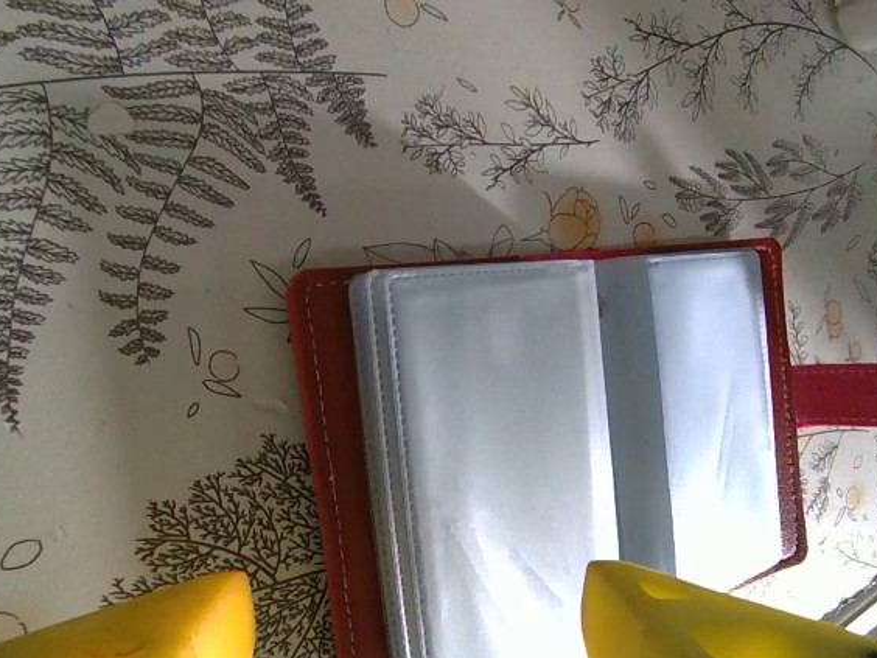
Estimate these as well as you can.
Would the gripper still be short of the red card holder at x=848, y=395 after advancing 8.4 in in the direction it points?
no
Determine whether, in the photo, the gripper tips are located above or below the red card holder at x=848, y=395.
below
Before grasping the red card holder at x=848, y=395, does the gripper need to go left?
no
